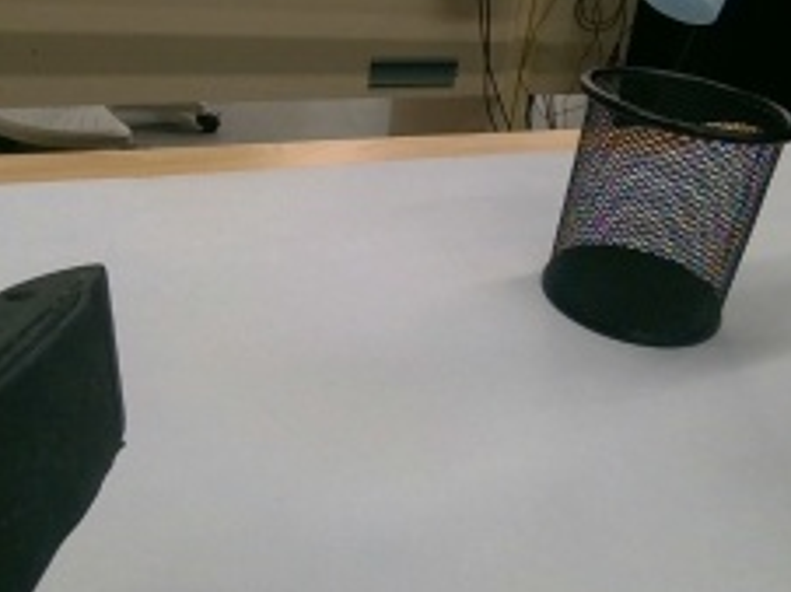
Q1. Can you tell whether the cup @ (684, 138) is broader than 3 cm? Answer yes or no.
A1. yes

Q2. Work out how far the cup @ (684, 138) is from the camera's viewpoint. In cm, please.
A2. Roughly 28.0 cm.

